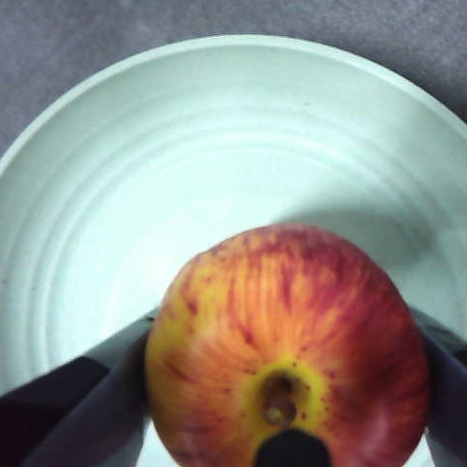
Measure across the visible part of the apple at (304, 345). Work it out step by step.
Real size ~ 6.1 cm
Opposite edges: (147, 345), (422, 345)
Size in pixels = 422 - 147 = 275 px
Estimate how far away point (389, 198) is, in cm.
15.2
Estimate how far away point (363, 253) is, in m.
0.10
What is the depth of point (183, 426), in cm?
8.8
